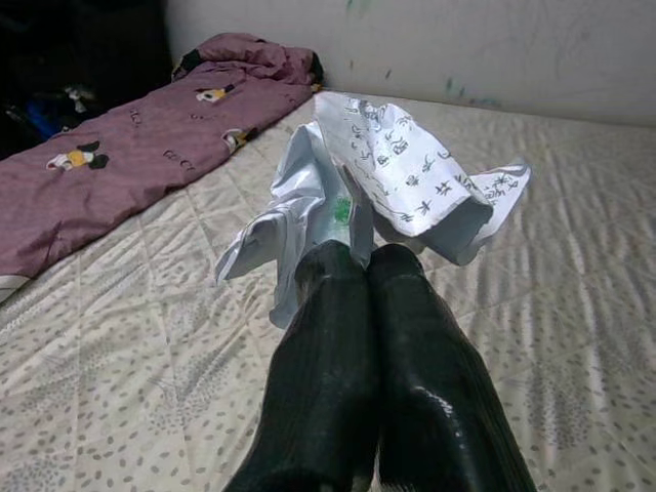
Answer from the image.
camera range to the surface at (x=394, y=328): 2.8 in
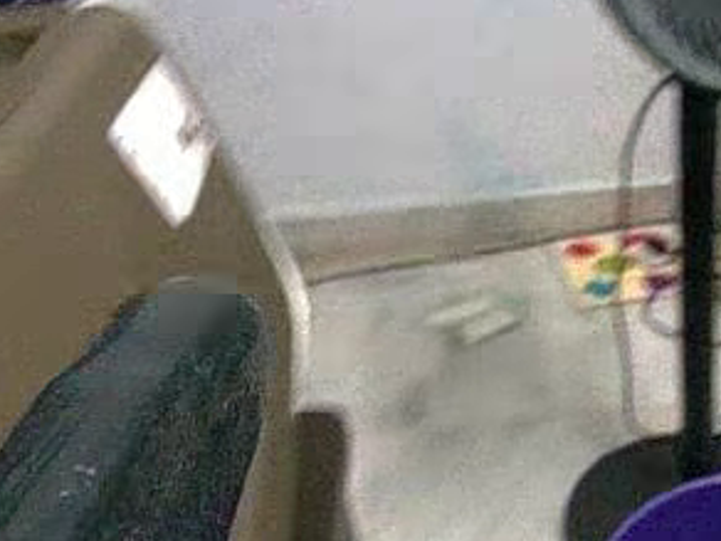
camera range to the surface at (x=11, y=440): 2.8 in
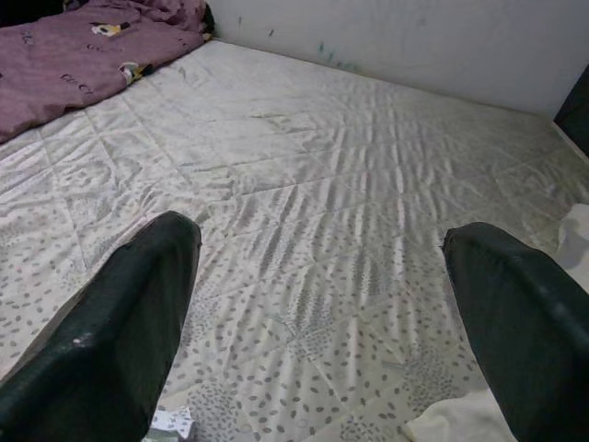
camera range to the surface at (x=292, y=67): 49.6 in
